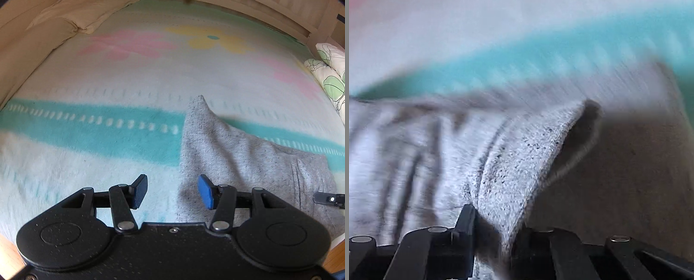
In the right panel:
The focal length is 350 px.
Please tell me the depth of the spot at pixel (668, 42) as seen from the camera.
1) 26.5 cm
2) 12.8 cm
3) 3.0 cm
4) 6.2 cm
1
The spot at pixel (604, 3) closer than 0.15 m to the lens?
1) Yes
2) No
2
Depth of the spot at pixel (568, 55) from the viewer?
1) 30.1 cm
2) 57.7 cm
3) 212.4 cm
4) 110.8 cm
1
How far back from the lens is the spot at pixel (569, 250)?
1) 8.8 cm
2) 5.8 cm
1
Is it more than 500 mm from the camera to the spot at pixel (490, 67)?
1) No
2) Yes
1
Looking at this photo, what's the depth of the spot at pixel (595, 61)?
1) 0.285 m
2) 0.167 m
1
